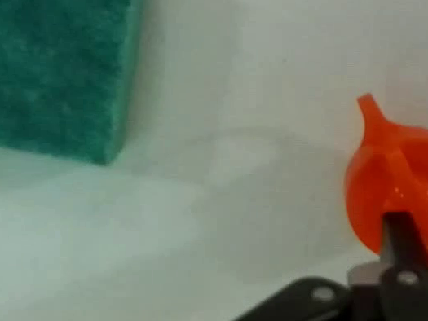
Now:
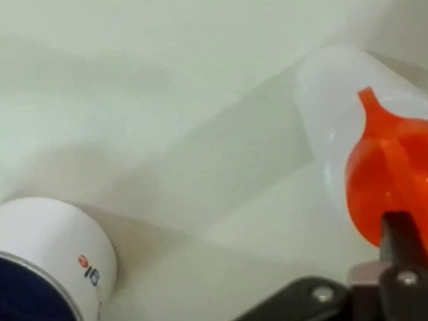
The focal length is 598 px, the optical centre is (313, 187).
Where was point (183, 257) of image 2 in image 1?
out of view
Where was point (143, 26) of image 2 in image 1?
out of view
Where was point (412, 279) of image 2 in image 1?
on the gripper
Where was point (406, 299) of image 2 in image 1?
on the gripper
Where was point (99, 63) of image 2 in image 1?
out of view
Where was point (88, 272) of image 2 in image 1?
out of view
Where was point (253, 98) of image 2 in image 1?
out of view
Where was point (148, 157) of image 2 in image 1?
out of view
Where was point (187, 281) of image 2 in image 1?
out of view
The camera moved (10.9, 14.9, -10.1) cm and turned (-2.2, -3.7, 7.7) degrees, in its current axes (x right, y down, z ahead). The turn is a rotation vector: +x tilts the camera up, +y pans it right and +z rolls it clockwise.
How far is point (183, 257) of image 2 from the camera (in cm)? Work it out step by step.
Same point in image 1: out of view, so can't triangulate
Depth by eye ≈ 38.1 cm
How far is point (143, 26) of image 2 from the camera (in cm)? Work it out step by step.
Same point in image 1: out of view, so can't triangulate
Depth by eye ≈ 33.4 cm
